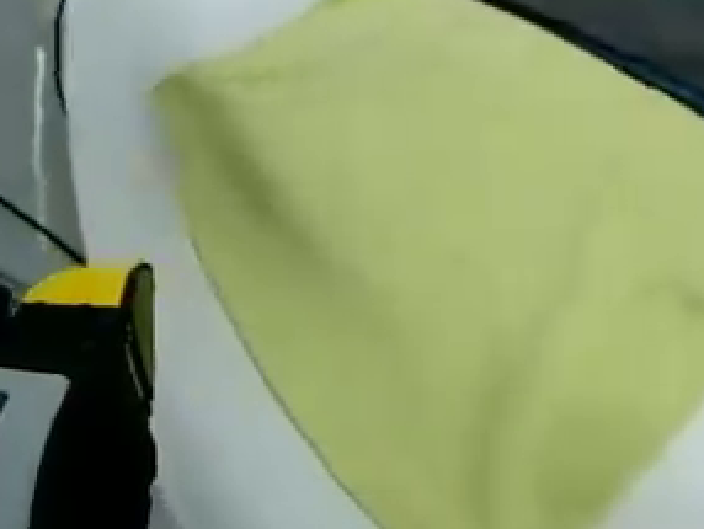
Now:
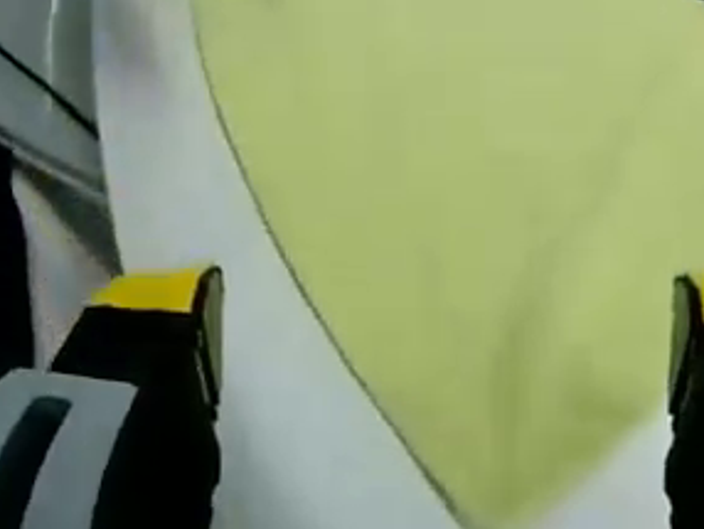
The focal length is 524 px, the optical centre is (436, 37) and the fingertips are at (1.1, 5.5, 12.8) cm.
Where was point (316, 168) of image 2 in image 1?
[287, 298]
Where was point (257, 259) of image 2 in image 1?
[241, 382]
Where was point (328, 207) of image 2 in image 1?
[301, 333]
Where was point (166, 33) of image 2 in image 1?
[140, 168]
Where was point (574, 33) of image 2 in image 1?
[522, 141]
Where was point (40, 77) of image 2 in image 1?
[32, 218]
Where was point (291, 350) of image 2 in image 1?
[267, 445]
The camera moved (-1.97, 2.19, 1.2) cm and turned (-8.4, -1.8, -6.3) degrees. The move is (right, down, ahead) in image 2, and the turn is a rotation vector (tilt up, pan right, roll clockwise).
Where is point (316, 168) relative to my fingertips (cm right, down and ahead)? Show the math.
In image 1: (287, 298)
Lens distortion: too large to triangulate
Depth by eye ≈ 20.8 cm
Right of the camera ≈ -5.0 cm
Down from the camera ≈ 5.4 cm
From the fingertips = (right, down, depth) - fingertips = (-5.0, 5.4, 20.8) - (1.1, 5.5, 12.8) = (-6.1, -0.1, 8.0) cm
Would the fingertips close on that exact spot? no
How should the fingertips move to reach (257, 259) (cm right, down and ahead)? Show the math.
In image 1: (241, 382)
Lens distortion: too large to triangulate
Depth by eye ≈ 17.9 cm
Right of the camera ≈ -6.8 cm
Down from the camera ≈ 8.5 cm
From the fingertips = (right, down, depth) - fingertips = (-6.8, 8.5, 17.9) - (1.1, 5.5, 12.8) = (-7.9, 3.0, 5.1) cm
Would the fingertips close on that exact spot? no
